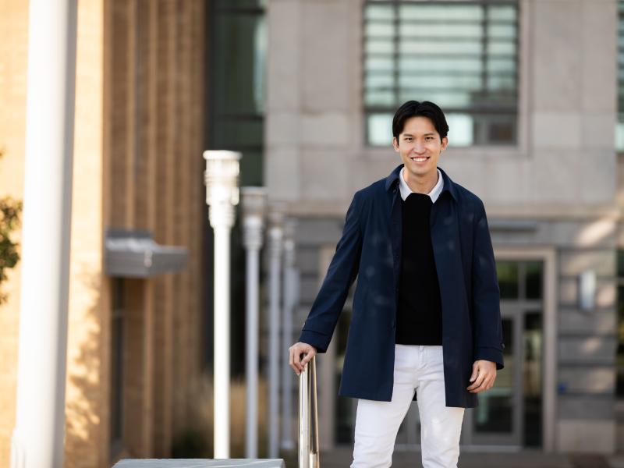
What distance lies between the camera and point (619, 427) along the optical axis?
34.0m

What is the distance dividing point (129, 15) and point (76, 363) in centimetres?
514

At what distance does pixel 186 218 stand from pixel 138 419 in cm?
893

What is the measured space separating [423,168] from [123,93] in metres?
14.5

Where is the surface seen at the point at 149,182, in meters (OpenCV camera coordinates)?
(-2.10, -0.67, 24.24)

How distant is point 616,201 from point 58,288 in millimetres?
26926

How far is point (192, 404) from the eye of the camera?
28499 mm

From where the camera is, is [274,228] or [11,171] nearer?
[11,171]

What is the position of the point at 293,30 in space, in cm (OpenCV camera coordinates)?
(-32, -354, 3280)

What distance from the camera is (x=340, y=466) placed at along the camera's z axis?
2907 cm

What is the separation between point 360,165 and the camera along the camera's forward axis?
33.0m

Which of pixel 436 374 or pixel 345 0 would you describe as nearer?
pixel 436 374

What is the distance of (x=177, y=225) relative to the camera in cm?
3101

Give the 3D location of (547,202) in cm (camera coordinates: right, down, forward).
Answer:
(416, -56, 3324)

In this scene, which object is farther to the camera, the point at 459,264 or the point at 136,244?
the point at 136,244

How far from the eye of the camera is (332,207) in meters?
32.9

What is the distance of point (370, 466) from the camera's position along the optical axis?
7.40m

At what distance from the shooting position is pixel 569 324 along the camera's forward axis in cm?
3313

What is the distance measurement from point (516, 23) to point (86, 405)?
55.8 ft

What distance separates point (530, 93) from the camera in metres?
33.3

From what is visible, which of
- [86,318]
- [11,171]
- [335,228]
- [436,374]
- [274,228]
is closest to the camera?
[436,374]

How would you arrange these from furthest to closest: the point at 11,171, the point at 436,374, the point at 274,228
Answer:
1. the point at 274,228
2. the point at 11,171
3. the point at 436,374

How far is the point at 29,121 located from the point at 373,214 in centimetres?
148
